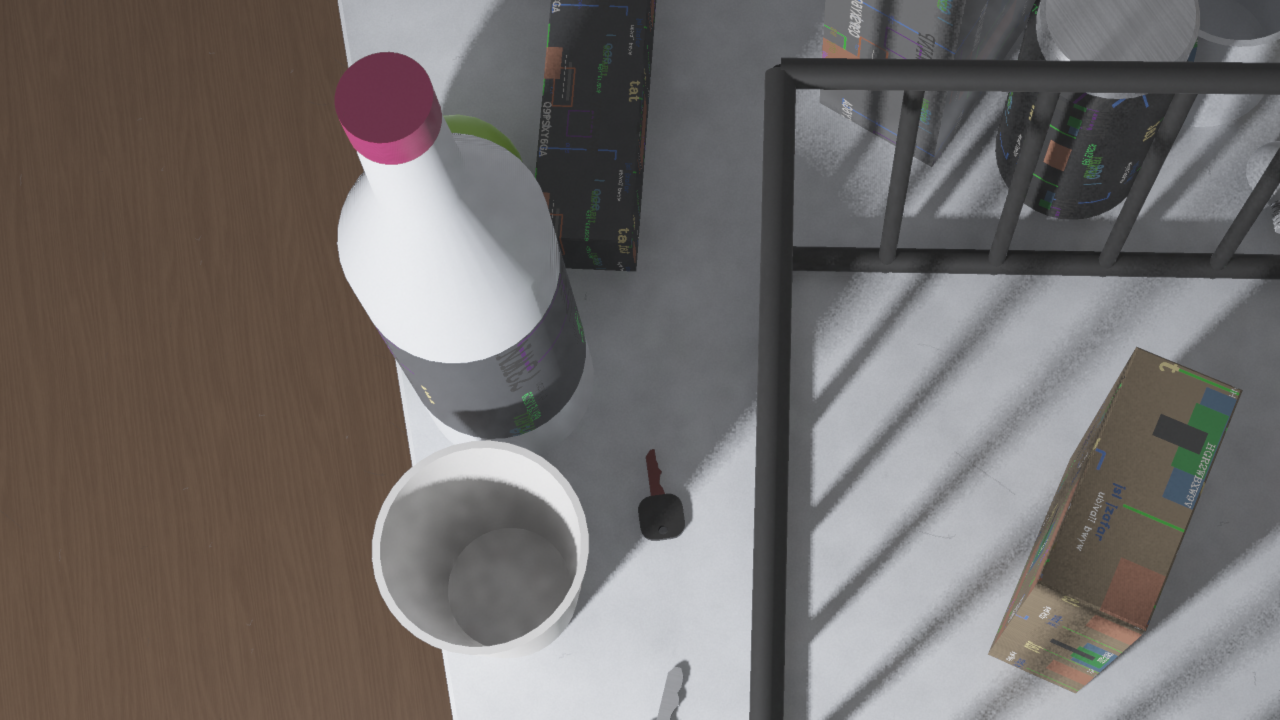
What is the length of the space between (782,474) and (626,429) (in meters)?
0.226

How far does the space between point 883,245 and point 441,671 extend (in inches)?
29.73

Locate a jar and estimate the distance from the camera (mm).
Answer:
[1094, 125], 790 mm

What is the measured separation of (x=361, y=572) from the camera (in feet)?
5.045

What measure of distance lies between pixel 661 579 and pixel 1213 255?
0.276m

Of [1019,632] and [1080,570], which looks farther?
[1019,632]

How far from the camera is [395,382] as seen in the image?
1.581 metres

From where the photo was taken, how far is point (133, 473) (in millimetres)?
1572

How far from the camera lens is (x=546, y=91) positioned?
2.905 ft

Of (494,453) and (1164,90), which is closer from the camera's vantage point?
(1164,90)

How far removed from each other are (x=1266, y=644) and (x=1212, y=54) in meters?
0.247

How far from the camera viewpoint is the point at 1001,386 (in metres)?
0.873

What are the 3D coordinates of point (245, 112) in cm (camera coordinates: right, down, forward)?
(-32.7, -20.5, 165.7)

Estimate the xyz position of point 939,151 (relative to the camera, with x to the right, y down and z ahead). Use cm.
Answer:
(13.4, -9.4, 89.8)

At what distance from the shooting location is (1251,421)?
862 mm

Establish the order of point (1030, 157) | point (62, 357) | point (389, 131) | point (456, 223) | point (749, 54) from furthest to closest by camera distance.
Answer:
point (62, 357) > point (749, 54) > point (1030, 157) > point (456, 223) > point (389, 131)

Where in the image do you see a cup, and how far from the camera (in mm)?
(482,550), 862 mm

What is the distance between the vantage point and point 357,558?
1.541 metres

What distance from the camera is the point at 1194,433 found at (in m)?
0.694
